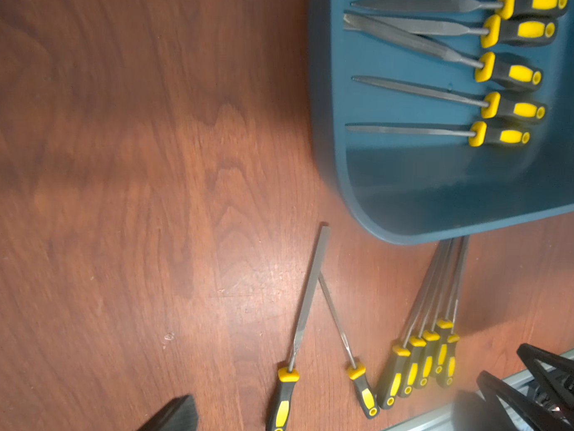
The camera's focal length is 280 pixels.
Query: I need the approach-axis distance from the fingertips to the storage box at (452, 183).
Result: Roughly 16.6 cm.
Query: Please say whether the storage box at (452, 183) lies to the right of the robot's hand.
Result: Yes.
